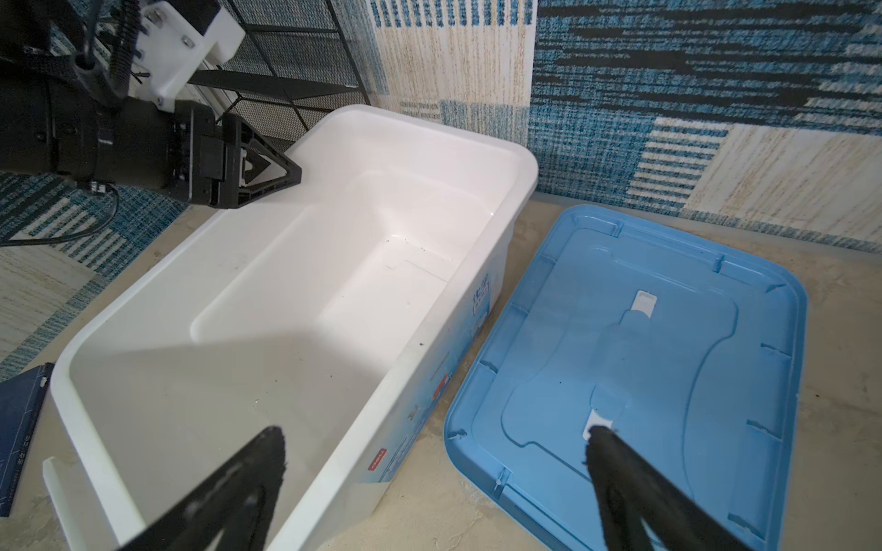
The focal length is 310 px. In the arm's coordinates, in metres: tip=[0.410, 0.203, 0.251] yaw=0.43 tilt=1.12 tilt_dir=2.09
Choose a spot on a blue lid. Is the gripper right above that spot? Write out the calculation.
Blue lid: pixel (647, 335)
Where the gripper would land: (478, 495)
Error right in the image ~ 0.184 m
Error up in the image ~ 0.123 m
Image right, in the arm's axes = (cos(yaw), sin(yaw)) = (cos(0.43), sin(0.43)) = (0.909, 0.417)
Image up, in the arm's axes = (-sin(yaw), cos(yaw)) = (-0.417, 0.909)
Move = error right * image right + error up * image up = 0.184 * (0.909, 0.417) + 0.123 * (-0.417, 0.909) = (0.116, 0.189) m
Target = tip + move = (0.410, 0.203) + (0.116, 0.189) = (0.526, 0.392) m
Distance to move = sqrt(0.116**2 + 0.189**2) = 0.222 m
Lined up (within 0.02 m)? 0.222 >= 0.02, so no
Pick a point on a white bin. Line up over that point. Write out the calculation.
White bin: pixel (308, 318)
Where the gripper would land: (478, 495)
Error right in the image ~ -0.192 m
Error up in the image ~ 0.171 m
Image right, in the arm's axes = (cos(yaw), sin(yaw)) = (cos(0.43), sin(0.43)) = (0.909, 0.417)
Image up, in the arm's axes = (-sin(yaw), cos(yaw)) = (-0.417, 0.909)
Move = error right * image right + error up * image up = -0.192 * (0.909, 0.417) + 0.171 * (-0.417, 0.909) = (-0.246, 0.075) m
Target = tip + move = (0.410, 0.203) + (-0.246, 0.075) = (0.164, 0.278) m
Distance to move = sqrt((-0.246)**2 + 0.075**2) = 0.257 m
Lined up already (within 0.02 m)? 0.257 >= 0.02, so no
